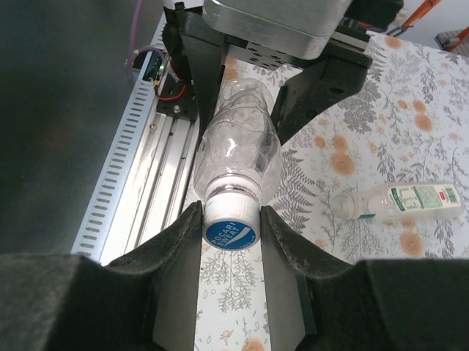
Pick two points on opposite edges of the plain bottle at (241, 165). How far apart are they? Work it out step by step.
Physical size ≈ 5.5 cm
Opposite edges: (198, 151), (280, 178)
Size in pixels = √((280 - 198)² + (178 - 151)²) = 86 px
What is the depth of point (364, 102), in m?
0.58
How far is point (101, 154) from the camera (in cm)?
44.9
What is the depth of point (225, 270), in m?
0.41
